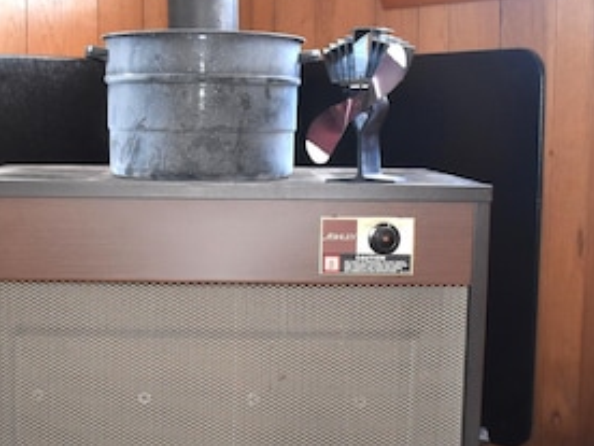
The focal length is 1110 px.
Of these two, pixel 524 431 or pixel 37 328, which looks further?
pixel 524 431

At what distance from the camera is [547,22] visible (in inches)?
88.8

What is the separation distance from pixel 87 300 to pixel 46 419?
185mm

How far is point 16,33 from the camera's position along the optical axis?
2636 millimetres

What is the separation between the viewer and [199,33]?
1570 mm

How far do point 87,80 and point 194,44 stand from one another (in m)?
1.20

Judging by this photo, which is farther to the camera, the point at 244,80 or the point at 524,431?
the point at 524,431

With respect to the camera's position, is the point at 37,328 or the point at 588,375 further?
the point at 588,375

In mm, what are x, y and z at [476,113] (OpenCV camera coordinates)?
(374, -229, 2348)

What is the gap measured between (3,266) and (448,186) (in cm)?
64

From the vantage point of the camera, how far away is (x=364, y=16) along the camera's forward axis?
2.64 m

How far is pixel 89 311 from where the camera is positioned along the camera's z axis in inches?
61.3

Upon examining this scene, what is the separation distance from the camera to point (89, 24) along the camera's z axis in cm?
275

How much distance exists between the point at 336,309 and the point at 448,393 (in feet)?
0.67

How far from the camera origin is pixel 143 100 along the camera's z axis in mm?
1615

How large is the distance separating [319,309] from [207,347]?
6.6 inches

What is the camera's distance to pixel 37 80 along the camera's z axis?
2643 mm

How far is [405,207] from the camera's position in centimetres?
158

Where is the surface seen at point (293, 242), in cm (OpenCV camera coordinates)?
(-1, 3, 156)

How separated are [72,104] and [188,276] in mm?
1267

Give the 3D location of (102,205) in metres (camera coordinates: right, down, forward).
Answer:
(-0.27, -0.02, 1.54)
